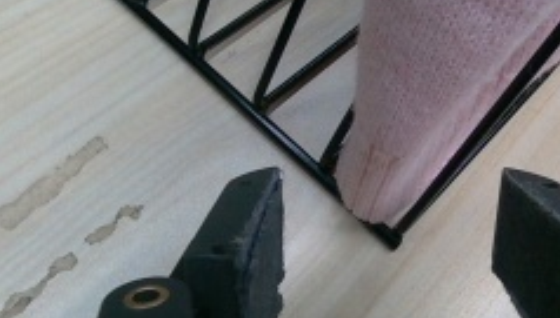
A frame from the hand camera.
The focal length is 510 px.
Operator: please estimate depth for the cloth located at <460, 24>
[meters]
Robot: 0.085 meters.
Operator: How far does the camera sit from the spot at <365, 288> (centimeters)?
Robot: 15.7 centimeters.
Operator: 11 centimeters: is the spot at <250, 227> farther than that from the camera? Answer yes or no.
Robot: No.
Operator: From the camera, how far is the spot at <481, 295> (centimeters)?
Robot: 15.6 centimeters.
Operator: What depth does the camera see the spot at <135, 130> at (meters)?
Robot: 0.180 meters.
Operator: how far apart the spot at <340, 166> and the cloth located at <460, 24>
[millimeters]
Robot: 66 millimeters.
